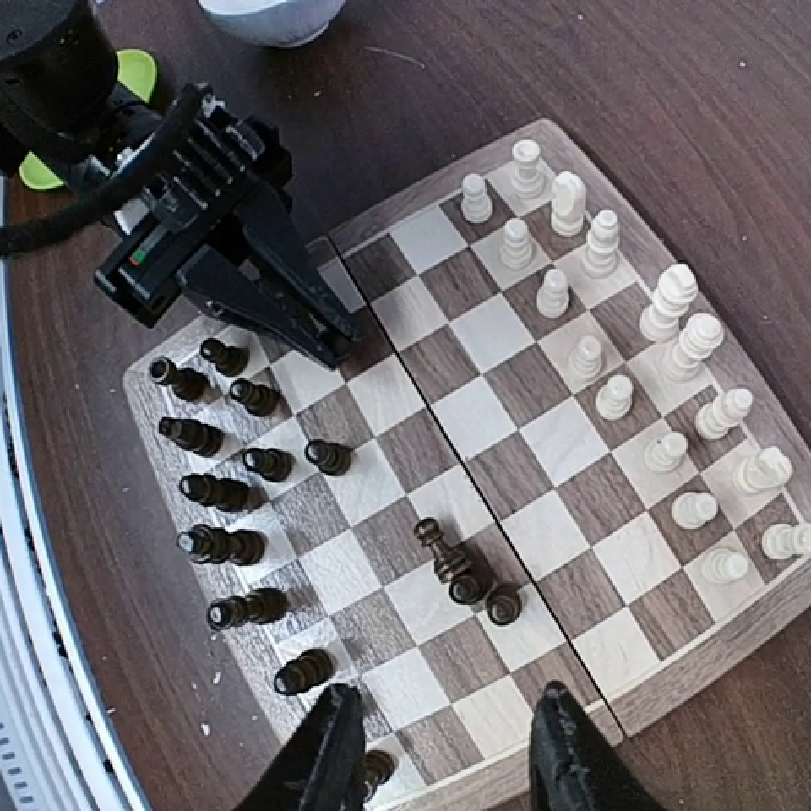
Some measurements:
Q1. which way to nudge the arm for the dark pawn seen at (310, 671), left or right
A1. left

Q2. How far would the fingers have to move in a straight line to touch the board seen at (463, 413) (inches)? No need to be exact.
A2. 7 inches

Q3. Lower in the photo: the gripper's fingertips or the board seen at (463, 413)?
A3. the gripper's fingertips

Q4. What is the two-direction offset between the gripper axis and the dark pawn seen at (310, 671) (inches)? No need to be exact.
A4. left 2 inches and down 4 inches

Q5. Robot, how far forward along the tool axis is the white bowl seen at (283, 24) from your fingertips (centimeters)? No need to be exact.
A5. 35 centimeters

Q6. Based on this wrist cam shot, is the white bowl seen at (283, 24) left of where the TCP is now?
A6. yes

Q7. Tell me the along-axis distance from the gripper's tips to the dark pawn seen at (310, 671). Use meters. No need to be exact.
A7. 0.09 meters

